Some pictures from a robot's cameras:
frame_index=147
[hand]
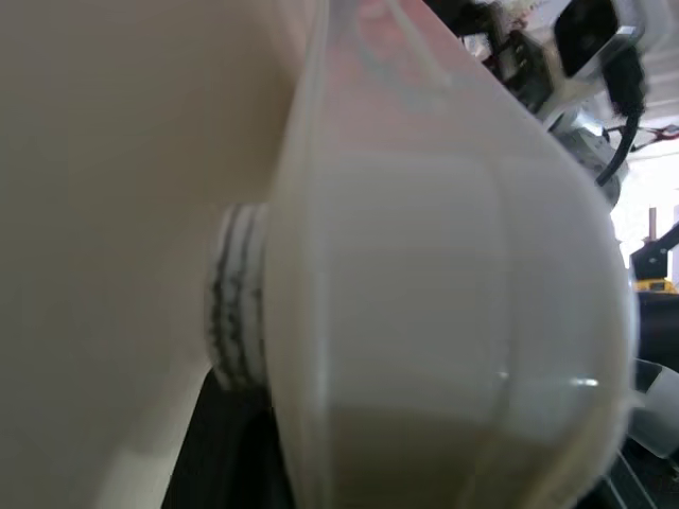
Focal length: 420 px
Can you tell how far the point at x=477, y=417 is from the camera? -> 6.8 centimetres.
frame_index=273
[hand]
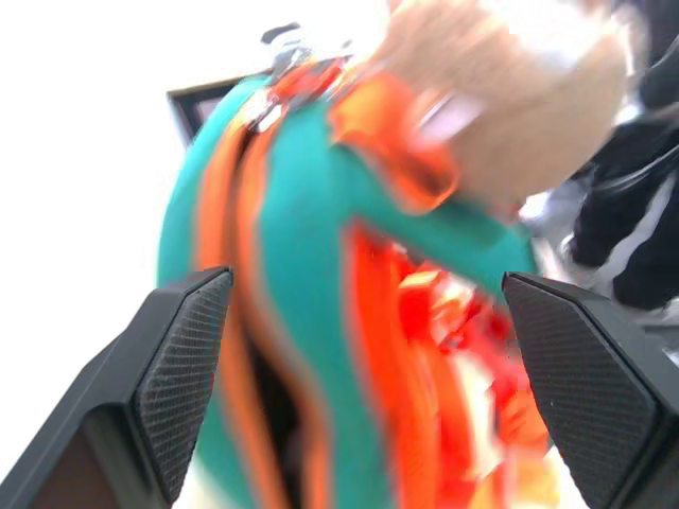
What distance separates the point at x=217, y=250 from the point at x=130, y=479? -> 8.3 centimetres.
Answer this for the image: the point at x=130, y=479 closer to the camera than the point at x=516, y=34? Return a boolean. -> True
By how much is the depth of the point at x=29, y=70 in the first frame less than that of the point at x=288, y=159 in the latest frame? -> 5.5 centimetres.
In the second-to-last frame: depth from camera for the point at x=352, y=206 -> 7.0 centimetres.
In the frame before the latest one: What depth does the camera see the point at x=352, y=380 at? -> 6.7 centimetres.
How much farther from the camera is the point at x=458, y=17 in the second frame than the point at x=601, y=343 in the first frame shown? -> 6.4 centimetres.
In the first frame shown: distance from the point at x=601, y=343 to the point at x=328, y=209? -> 4.8 centimetres.
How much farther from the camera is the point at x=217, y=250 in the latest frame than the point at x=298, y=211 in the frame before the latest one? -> 6.4 centimetres.
